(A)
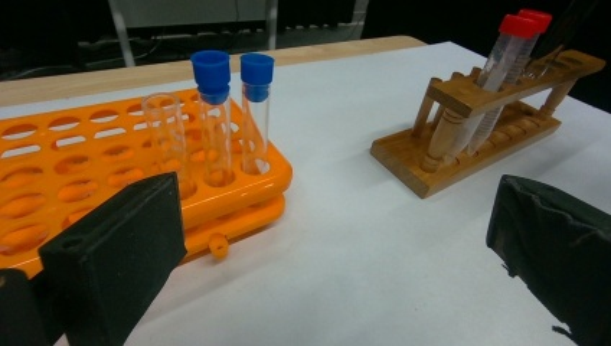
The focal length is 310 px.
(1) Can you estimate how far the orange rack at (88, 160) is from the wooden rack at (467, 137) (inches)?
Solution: Roughly 10.6 inches
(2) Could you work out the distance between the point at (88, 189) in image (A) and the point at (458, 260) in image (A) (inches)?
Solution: Roughly 9.1 inches
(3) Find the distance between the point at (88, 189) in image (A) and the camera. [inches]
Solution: Roughly 6.4 inches
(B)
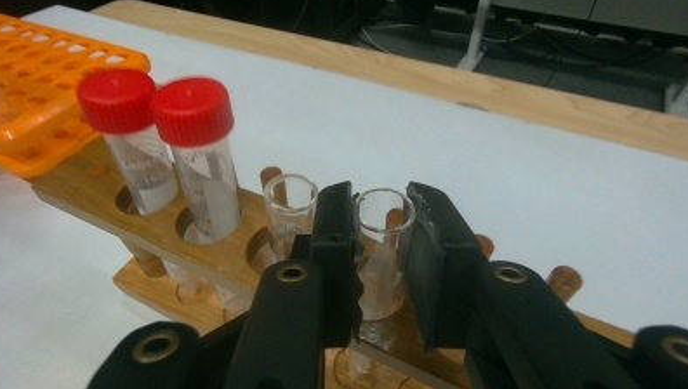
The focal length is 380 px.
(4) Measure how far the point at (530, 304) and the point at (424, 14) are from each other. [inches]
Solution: Roughly 66.4 inches
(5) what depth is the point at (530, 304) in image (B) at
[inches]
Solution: Roughly 2.4 inches
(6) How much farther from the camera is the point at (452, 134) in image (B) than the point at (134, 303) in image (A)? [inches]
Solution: 9.2 inches
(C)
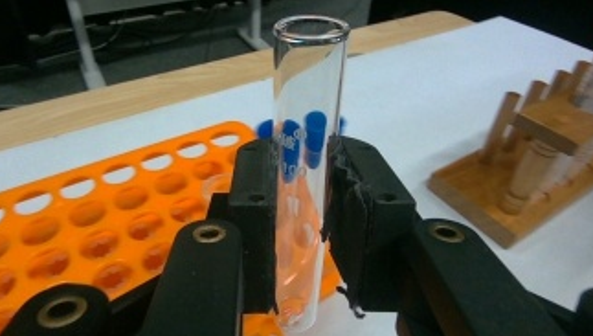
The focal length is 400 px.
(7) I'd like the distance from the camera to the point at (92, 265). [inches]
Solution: Roughly 6.9 inches
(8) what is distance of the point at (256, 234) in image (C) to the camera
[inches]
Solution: Roughly 3.0 inches
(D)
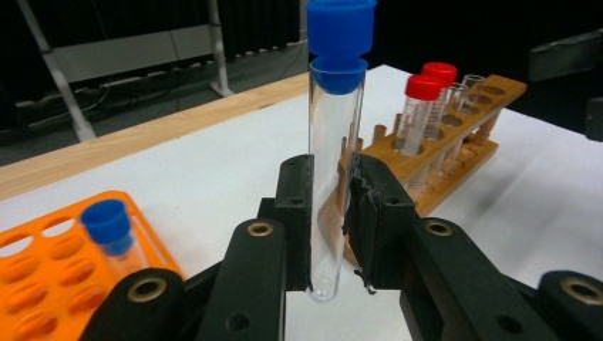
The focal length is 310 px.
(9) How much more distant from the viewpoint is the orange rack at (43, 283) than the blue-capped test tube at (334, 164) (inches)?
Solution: Roughly 3.6 inches
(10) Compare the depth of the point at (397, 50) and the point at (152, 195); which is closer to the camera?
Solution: The point at (152, 195)
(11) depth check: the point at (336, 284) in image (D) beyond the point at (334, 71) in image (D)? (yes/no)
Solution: Yes
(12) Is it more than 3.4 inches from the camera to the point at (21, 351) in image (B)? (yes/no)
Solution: Yes
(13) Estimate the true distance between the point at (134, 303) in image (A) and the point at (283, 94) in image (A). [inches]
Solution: Roughly 12.5 inches
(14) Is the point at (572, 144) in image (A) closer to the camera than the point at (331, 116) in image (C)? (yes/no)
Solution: No
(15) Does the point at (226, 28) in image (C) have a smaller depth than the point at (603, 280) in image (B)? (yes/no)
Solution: No
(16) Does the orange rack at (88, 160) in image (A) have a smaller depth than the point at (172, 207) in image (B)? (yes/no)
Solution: No
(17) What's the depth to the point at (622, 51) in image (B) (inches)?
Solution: Roughly 65.7 inches
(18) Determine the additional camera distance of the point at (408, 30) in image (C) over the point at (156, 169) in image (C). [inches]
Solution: Roughly 13.4 inches
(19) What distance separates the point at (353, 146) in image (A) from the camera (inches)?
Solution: Roughly 11.8 inches
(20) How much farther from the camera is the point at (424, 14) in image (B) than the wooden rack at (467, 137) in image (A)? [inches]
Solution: 50.7 inches
